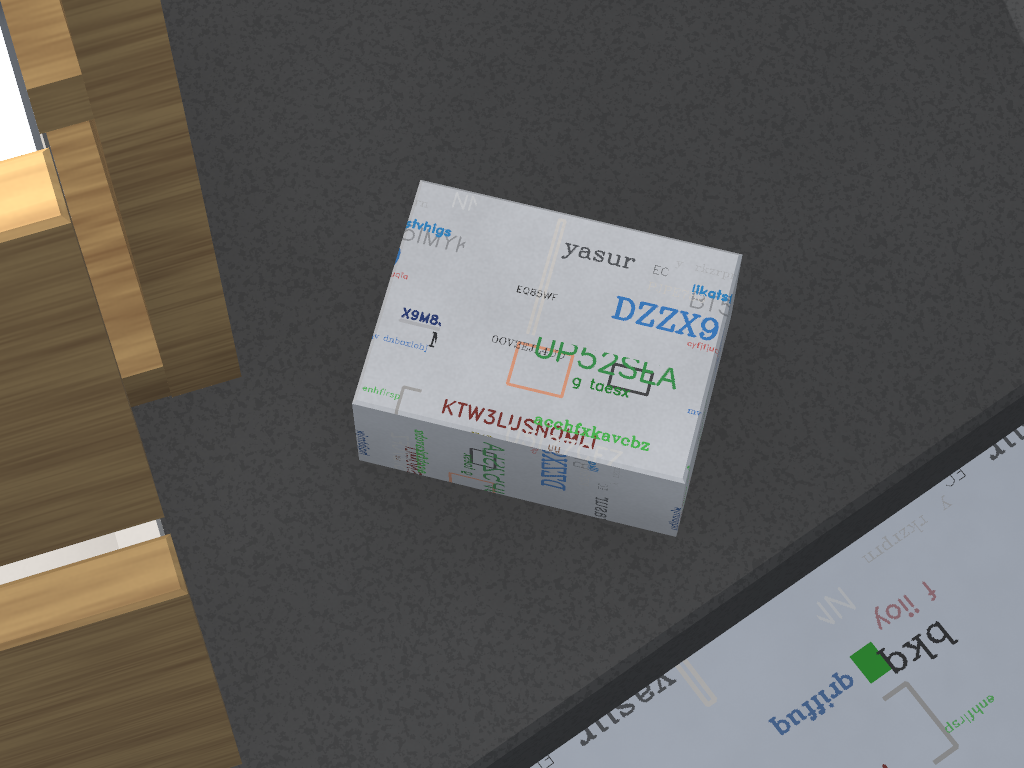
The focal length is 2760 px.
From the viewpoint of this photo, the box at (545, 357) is 61 cm away.
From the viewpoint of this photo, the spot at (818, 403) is 65 cm away.
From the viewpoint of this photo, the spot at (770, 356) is 65 cm away.
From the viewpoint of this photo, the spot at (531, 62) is 68 cm away.
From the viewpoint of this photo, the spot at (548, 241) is 62 cm away.
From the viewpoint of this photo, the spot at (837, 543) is 65 cm away.
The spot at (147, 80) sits 52 cm from the camera.
